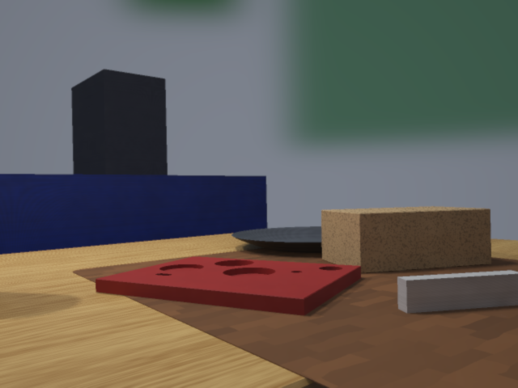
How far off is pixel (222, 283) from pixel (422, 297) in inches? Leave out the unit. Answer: 5.2
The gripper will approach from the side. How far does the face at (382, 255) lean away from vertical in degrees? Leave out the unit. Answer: 0
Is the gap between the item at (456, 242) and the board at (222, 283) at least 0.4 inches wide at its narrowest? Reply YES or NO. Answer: YES
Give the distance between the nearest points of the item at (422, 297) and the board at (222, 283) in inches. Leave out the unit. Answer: 1.9
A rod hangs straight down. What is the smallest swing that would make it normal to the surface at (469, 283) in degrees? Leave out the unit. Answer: 90
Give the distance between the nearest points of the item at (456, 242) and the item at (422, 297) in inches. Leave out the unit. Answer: 4.6
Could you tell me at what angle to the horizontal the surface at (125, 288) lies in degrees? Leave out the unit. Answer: 90
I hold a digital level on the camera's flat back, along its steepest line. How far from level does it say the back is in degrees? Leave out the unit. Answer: 90
